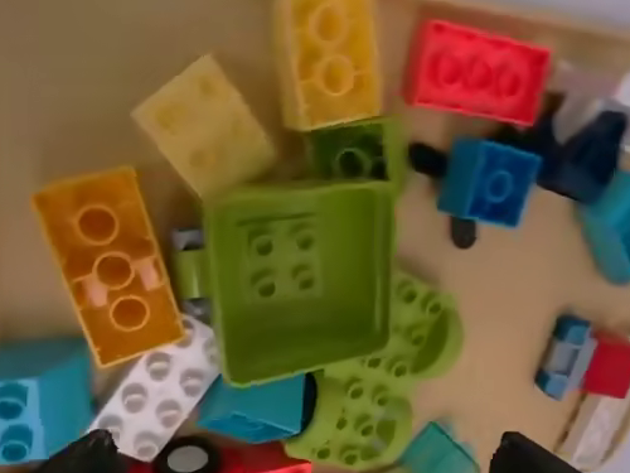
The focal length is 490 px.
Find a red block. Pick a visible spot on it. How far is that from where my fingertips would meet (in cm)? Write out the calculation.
Where the fingertips would meet: at (304, 461), depth ≈ 9.5 cm
Red block: at (465, 70), depth ≈ 20.8 cm
Ahead = object depth - fingertip depth = 20.8 - 9.5 = 11.3 cm
Right of the fingertips ≈ 6.9 cm
Down from the fingertips ≈ -12.5 cm
Straight-line distance = √(ahead² + right² + down²) = √(11.3² + 6.9² + (-12.5)²) = 18.2 cm
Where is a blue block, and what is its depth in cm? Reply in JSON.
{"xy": [37, 381], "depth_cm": 16.7}
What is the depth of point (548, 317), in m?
0.291
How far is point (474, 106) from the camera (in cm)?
21.5
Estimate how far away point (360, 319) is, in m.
0.193
